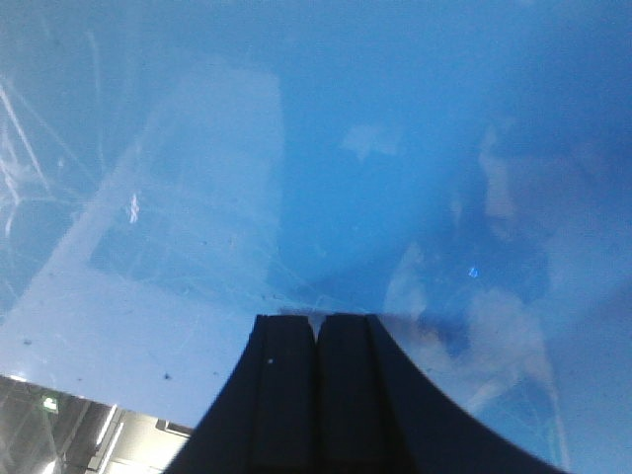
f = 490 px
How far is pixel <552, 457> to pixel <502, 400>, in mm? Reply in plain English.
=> Just about 25 millimetres.
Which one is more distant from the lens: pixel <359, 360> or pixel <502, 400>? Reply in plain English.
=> Pixel <502, 400> is more distant.
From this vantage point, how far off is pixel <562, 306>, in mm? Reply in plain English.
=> Depth: 109 millimetres.
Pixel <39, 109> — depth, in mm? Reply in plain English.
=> 97 millimetres or so.
